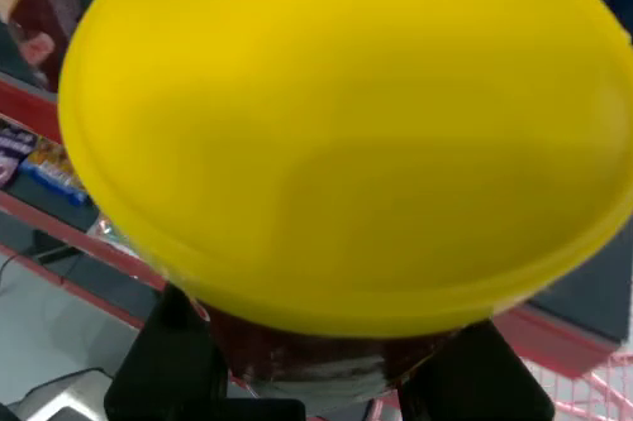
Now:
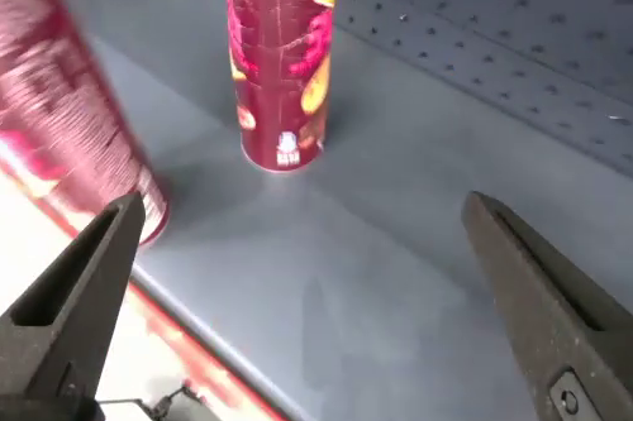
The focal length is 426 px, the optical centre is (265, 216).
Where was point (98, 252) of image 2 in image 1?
on the gripper
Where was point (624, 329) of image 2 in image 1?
on the gripper
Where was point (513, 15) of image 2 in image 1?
out of view
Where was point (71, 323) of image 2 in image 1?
on the gripper
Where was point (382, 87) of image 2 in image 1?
out of view
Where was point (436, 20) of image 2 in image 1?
out of view
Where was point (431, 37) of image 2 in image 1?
out of view
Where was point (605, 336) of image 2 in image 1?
on the gripper
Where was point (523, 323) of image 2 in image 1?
on the gripper
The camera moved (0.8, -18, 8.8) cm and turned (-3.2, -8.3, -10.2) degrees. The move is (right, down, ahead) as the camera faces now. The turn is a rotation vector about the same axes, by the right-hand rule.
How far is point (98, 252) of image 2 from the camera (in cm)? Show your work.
Match in image 1: it moves with the camera, so can't triangulate
Depth ≈ 9.5 cm
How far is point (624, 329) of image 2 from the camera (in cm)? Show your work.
Match in image 1: it moves with the camera, so can't triangulate
Depth ≈ 7.7 cm
